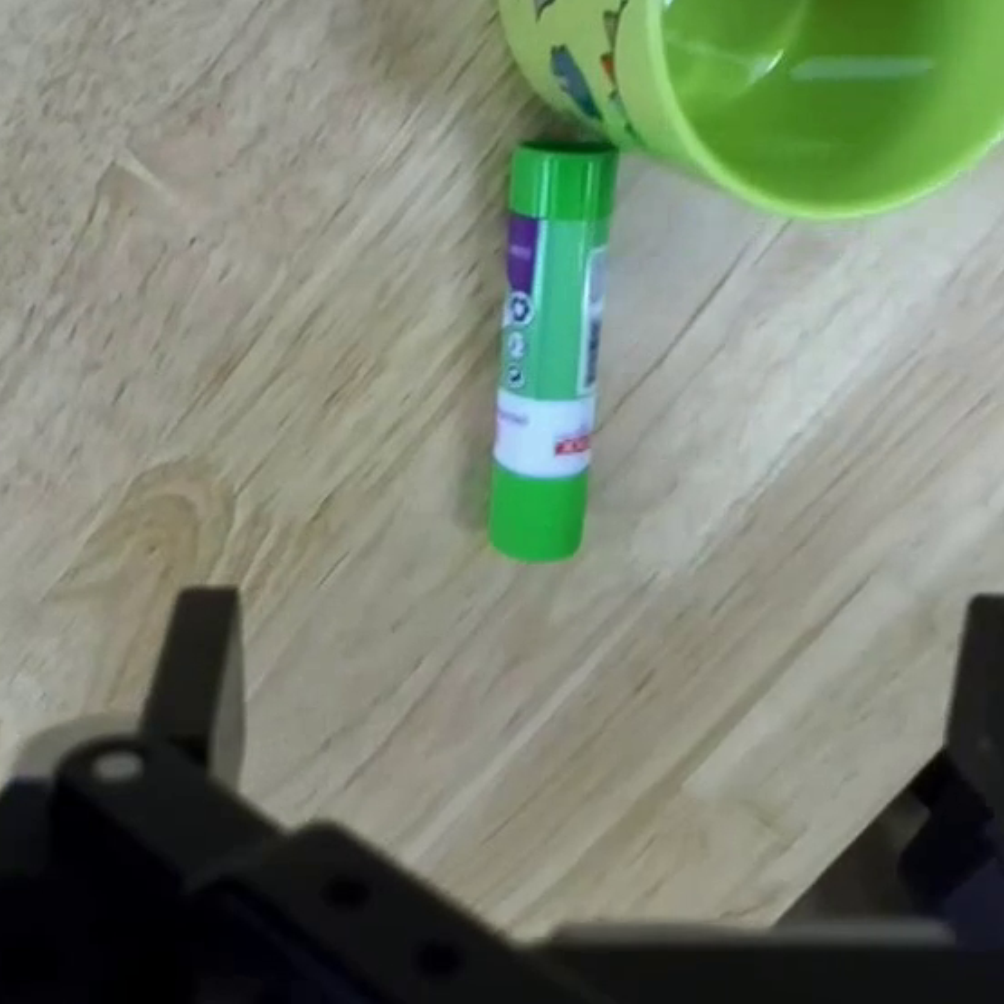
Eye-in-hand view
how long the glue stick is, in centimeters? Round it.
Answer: 11
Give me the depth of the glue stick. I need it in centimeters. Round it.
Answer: 33
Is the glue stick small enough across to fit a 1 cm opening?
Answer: no
